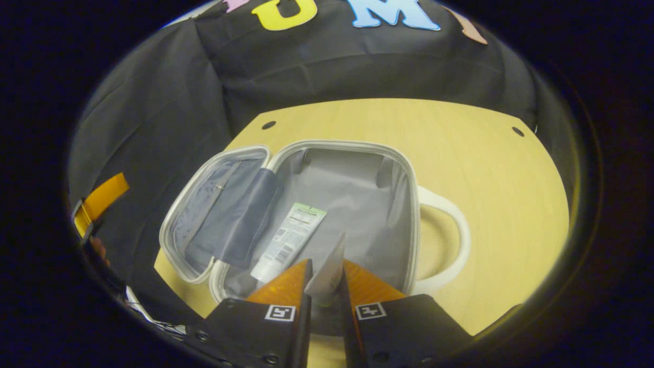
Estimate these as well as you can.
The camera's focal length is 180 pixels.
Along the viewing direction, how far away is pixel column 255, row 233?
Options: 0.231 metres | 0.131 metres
0.231 metres
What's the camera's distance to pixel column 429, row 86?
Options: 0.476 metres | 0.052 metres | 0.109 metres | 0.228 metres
0.476 metres
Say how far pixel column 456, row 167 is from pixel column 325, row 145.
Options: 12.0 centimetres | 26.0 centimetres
26.0 centimetres
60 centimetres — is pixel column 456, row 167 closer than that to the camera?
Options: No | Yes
Yes
